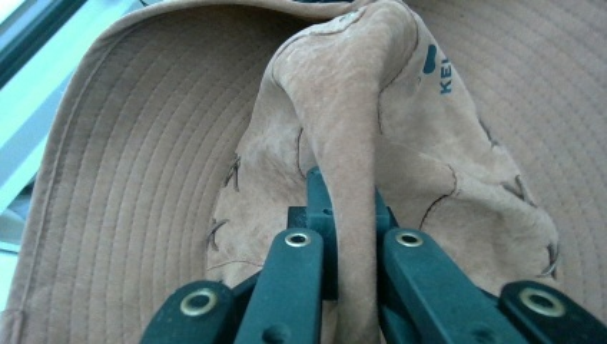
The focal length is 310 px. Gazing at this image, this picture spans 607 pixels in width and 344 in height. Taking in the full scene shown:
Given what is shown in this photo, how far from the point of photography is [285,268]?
2.60 inches

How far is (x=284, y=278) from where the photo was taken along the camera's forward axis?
2.48 inches

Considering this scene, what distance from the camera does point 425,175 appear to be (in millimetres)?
154

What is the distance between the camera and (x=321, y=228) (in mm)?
86

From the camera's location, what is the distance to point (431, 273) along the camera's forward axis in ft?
0.208

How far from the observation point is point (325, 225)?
8.6 centimetres

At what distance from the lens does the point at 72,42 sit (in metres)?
1.019
